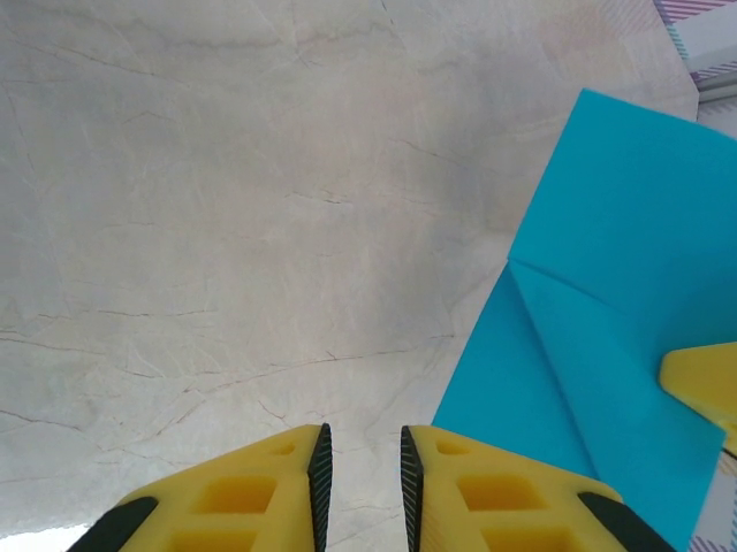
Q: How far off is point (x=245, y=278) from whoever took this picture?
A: I'd say 199 millimetres.
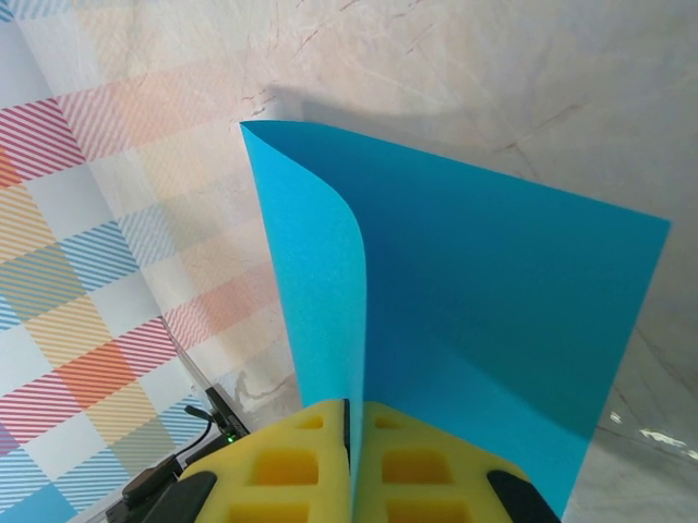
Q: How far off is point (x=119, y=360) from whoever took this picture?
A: I'd say 675 millimetres.
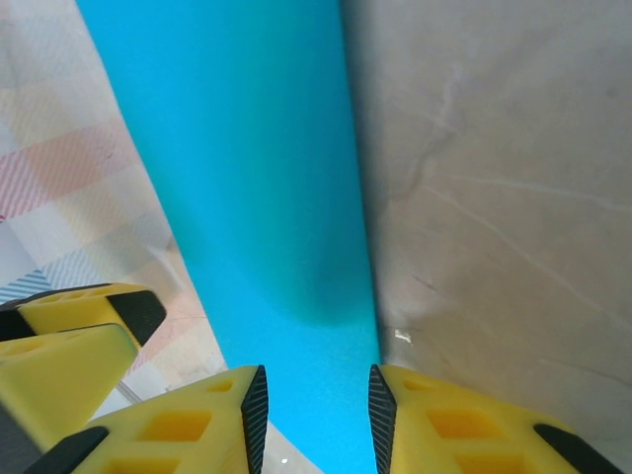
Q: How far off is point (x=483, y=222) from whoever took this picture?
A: I'd say 63 millimetres.
